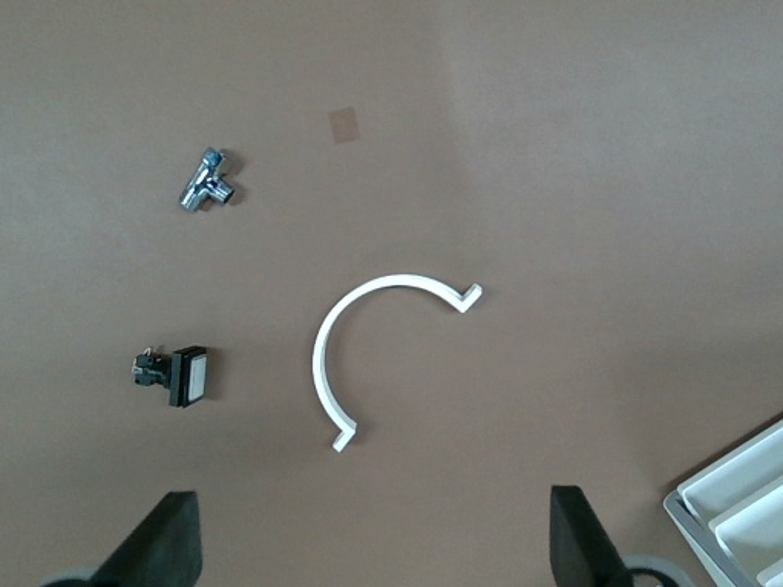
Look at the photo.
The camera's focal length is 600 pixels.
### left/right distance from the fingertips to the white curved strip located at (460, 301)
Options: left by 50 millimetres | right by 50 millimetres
right by 50 millimetres

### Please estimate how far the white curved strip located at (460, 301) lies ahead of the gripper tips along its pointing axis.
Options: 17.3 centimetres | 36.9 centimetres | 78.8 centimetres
36.9 centimetres

